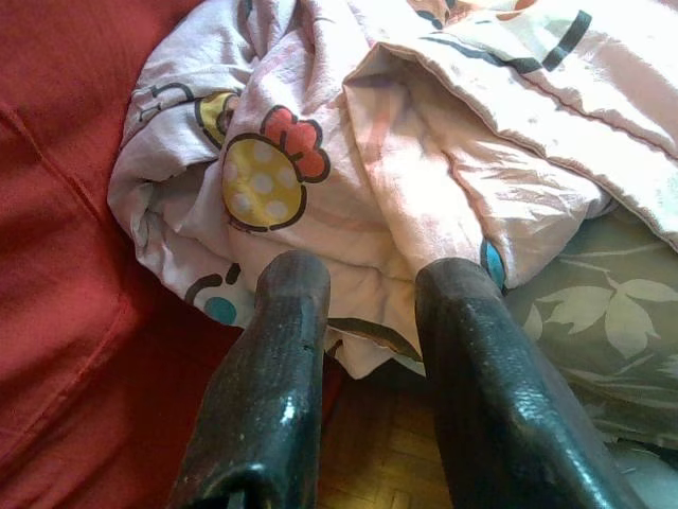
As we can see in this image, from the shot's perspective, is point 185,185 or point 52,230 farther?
point 185,185

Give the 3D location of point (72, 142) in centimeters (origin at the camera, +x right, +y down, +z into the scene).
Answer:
(-17.2, -7.3, 27.3)

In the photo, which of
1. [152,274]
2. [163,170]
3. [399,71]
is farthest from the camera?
[152,274]

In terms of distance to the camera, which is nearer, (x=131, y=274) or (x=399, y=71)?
(x=399, y=71)

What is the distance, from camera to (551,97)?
271 mm

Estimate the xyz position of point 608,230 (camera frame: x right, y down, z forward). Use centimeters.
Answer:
(17.5, -1.6, 27.3)

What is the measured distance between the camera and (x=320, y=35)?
0.964 ft

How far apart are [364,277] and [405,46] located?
0.469 feet

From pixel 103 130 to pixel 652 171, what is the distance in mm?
364

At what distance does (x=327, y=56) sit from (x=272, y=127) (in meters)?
0.06

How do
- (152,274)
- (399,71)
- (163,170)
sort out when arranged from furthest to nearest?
(152,274) → (163,170) → (399,71)

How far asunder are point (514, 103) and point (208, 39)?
243 millimetres

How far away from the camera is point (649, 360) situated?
0.958 feet

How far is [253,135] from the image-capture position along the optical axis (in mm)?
283

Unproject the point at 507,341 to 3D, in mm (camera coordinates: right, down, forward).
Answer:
(25, 13, 64)

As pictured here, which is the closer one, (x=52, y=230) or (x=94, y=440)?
(x=52, y=230)

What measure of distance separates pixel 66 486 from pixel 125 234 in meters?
0.20

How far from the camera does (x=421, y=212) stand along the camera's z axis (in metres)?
0.25

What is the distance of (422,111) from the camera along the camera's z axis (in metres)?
0.27

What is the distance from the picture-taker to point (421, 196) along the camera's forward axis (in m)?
0.25

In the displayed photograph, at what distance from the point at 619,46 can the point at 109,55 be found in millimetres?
343

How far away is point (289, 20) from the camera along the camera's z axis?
0.33m

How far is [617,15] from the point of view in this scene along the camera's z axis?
29.9 cm
